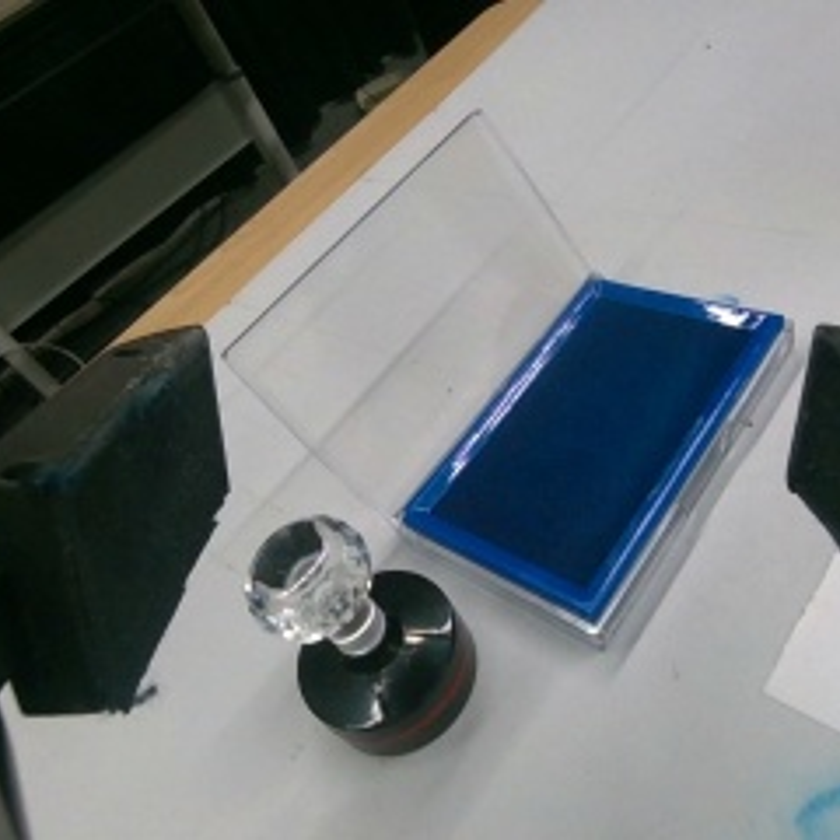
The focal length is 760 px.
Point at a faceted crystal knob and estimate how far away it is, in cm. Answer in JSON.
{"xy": [306, 589], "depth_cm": 19.1}
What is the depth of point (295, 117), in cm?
214.3
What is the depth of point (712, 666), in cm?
21.7
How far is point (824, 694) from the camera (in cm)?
20.2
